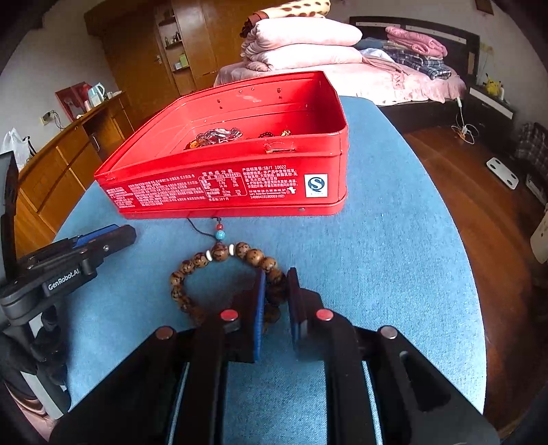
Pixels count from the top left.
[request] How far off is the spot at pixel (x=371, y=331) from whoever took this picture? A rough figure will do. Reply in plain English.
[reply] Its depth is about 7 cm.
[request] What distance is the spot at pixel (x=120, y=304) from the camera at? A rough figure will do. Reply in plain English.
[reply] It's 13 cm away.
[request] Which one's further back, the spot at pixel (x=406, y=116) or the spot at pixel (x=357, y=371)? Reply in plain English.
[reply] The spot at pixel (x=406, y=116), by depth.
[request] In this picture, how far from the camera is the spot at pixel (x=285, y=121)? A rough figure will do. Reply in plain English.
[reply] The depth is 28 cm.
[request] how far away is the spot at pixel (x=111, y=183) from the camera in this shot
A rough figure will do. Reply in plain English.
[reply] The depth is 16 cm.
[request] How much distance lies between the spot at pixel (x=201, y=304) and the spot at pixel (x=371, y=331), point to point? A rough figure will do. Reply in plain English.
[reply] About 11 cm apart.
